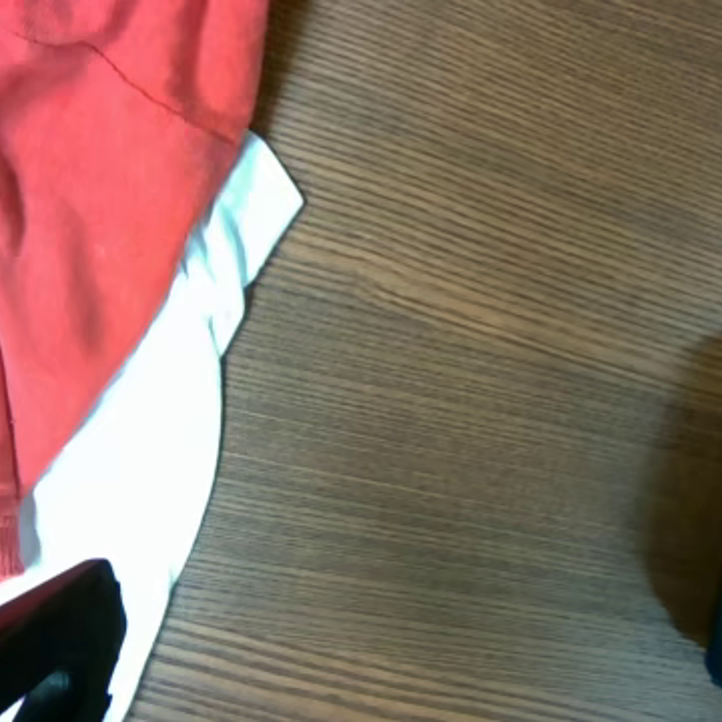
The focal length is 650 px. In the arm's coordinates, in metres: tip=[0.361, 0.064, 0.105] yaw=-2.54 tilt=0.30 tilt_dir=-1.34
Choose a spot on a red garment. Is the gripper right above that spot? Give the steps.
Red garment: pixel (25, 127)
Where the gripper would land: (398, 403)
Error right in the picture ≈ -0.097 m
Error up in the picture ≈ 0.080 m
Picture right, in the arm's axes = (cos(yaw), sin(yaw)) = (cos(-2.54), sin(-2.54)) = (-0.824, -0.566)
Picture up, in the arm's axes = (-sin(yaw), cos(yaw)) = (0.566, -0.824)
Move = error right × picture right + error up × picture up = -0.097 × (-0.824, -0.566) + 0.080 × (0.566, -0.824) = (0.125, -0.011) m
Goal = tip + move = (0.361, 0.064) + (0.125, -0.011) = (0.486, 0.053) m
Length of the move = √(0.125² + (-0.011)²) = 0.125 m
Lined up (within 0.02 m)? 0.125 ≥ 0.02, so no
